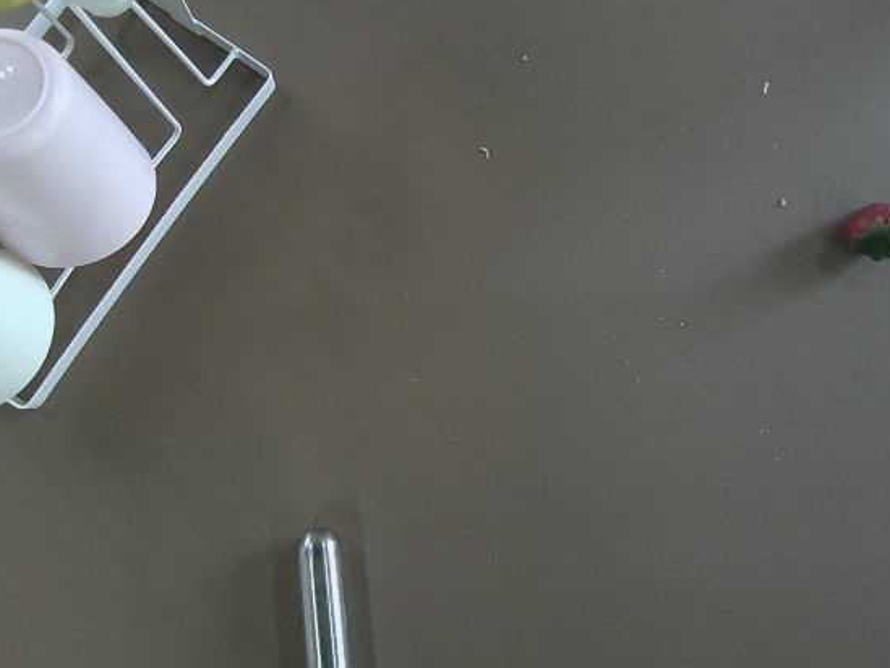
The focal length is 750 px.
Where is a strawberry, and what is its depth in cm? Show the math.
Pixel: (879, 229)
Edges: (877, 203), (877, 260)
Size in pixels = 260 - 203 = 57 px
Actual size ~ 3.2 cm
Distance from the camera = focal length * actual size / size in pixels = 750 * 3.2 / 57 = 42.1 cm
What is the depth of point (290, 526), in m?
0.40
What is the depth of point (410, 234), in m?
0.43
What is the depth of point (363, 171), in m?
0.43
